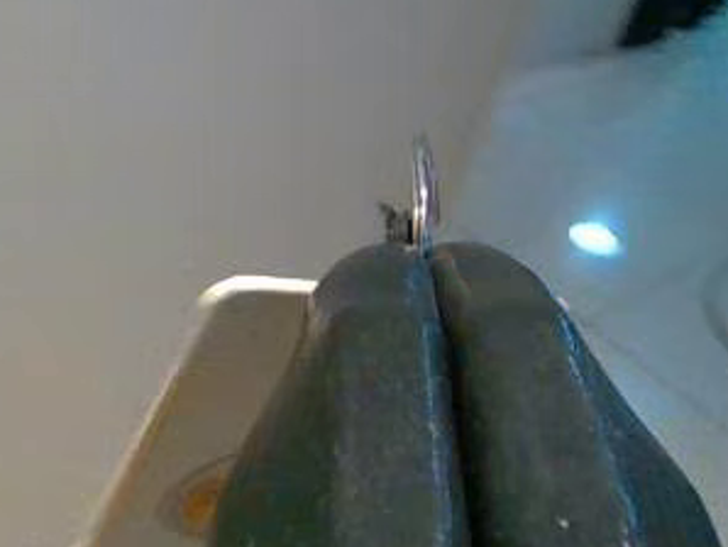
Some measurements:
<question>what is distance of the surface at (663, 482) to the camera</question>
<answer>6.7 cm</answer>
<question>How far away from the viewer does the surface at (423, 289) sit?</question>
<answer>8.0 cm</answer>
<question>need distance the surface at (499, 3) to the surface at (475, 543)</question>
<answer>80.4 cm</answer>
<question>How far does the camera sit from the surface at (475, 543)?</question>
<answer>6.4 cm</answer>
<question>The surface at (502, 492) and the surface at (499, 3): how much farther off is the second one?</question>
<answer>75.8 cm</answer>
